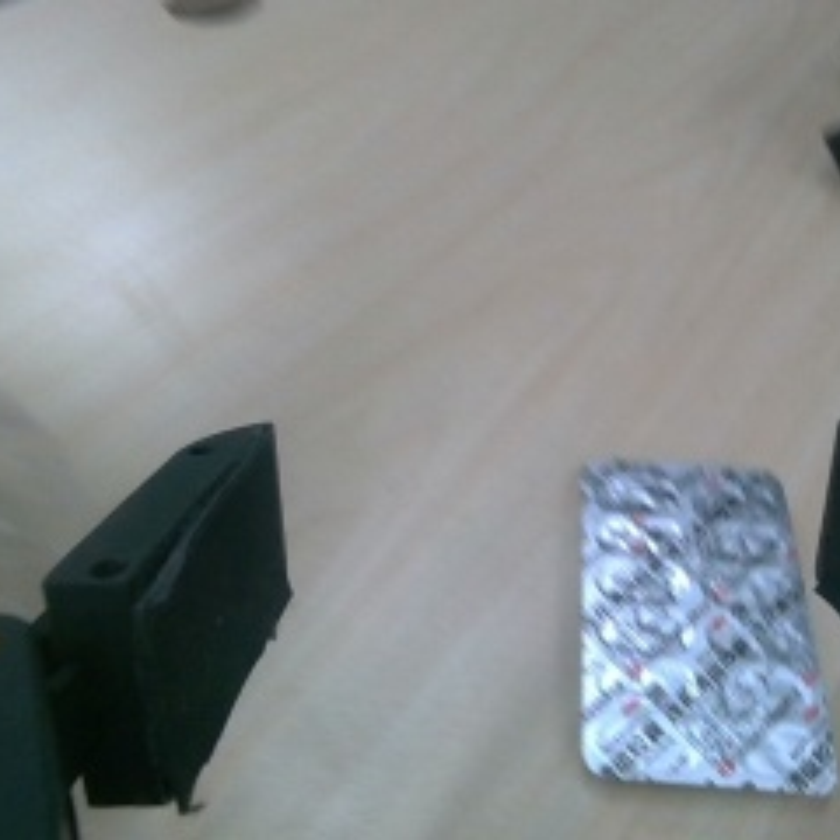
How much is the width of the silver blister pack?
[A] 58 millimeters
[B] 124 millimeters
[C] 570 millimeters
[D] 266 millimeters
A
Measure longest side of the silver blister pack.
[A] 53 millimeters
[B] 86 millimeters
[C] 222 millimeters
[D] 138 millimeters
B
